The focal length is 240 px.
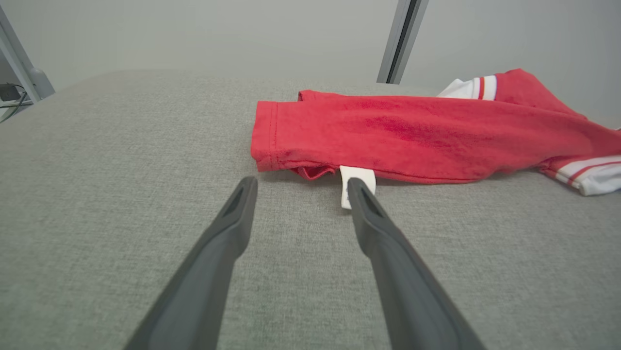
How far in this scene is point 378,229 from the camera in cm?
7.6

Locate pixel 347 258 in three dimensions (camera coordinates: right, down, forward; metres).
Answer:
(0.022, 0.054, 0.141)

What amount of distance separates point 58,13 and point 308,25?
612 mm

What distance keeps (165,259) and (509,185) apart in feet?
0.854

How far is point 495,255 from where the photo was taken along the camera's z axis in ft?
0.489

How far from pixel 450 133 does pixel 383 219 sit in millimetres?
143

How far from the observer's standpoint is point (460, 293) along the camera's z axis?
0.132m

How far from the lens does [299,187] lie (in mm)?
179

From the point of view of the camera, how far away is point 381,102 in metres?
0.200

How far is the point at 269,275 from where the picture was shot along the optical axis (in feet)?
0.432

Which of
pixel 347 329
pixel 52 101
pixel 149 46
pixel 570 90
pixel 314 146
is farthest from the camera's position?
pixel 570 90

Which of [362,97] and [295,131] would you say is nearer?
[295,131]

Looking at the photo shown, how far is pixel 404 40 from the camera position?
625 mm

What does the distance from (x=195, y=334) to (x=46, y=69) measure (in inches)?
38.69

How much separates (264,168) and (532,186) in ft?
0.740

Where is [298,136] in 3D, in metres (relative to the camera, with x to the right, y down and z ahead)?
(-0.009, -0.023, 0.177)

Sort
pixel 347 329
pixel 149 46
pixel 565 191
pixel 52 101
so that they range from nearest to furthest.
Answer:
pixel 347 329
pixel 565 191
pixel 52 101
pixel 149 46

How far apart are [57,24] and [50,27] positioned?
0.082 feet

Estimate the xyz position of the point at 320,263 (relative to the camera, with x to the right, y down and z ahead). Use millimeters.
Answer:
(6, 56, 138)

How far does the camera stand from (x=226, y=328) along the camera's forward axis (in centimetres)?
11.2

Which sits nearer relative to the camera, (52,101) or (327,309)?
(327,309)

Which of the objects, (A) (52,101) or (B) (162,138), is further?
(A) (52,101)

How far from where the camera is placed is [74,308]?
0.368 ft
